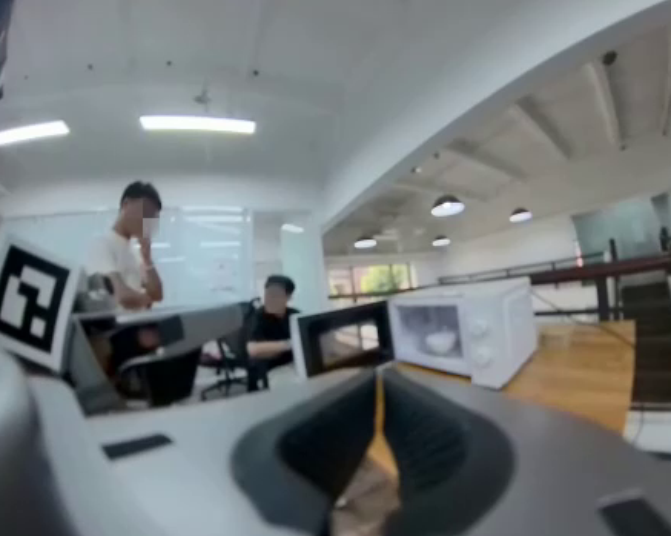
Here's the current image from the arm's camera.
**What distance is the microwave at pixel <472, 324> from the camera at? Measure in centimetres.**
Approximately 48 centimetres

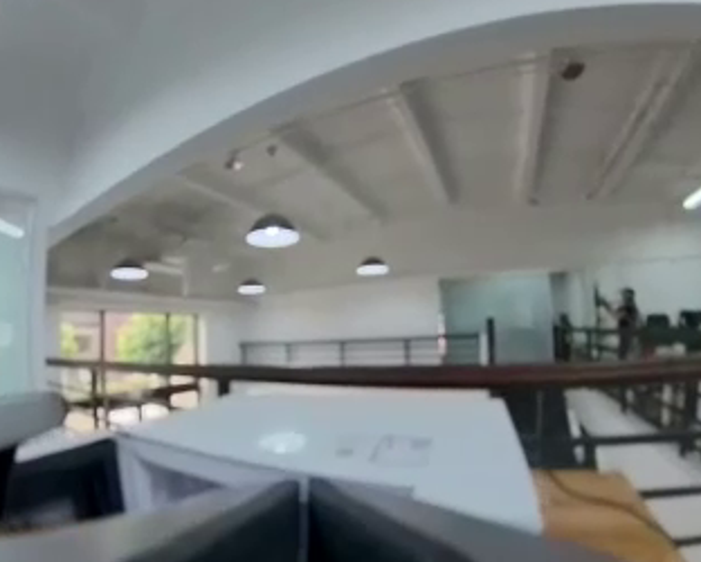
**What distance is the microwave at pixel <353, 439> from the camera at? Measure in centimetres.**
Approximately 32 centimetres

